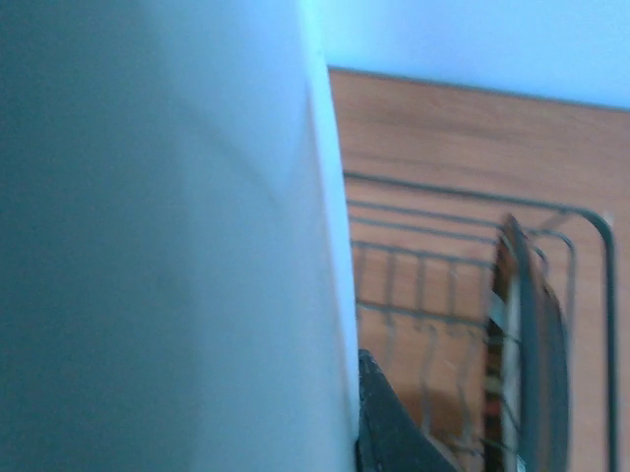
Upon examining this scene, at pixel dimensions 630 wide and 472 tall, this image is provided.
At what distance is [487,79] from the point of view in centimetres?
42.8

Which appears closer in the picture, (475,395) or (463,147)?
(475,395)

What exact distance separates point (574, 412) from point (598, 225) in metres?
0.185

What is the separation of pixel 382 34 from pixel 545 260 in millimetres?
281

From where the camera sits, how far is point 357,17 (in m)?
0.383

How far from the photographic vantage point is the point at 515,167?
41.1cm

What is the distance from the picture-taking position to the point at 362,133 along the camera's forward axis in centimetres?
42.6

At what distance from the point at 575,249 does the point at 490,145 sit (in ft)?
0.451

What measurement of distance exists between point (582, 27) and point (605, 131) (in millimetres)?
132

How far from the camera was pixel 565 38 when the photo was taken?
36.1cm

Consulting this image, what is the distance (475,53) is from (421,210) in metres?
0.174

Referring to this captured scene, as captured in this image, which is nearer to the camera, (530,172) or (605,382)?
(605,382)

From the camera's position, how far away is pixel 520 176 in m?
0.408

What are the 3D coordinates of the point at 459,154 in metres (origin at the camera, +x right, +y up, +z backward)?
(0.157, 0.086, -0.416)

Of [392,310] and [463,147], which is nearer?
[392,310]

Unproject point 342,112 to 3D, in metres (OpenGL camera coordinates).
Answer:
(0.031, 0.137, -0.434)

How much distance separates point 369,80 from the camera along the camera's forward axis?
0.445m

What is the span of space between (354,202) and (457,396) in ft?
0.685

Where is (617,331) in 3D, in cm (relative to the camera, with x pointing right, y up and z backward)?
(28.9, -9.3, -36.3)

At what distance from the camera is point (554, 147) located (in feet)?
1.368

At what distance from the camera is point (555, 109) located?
43.0 cm
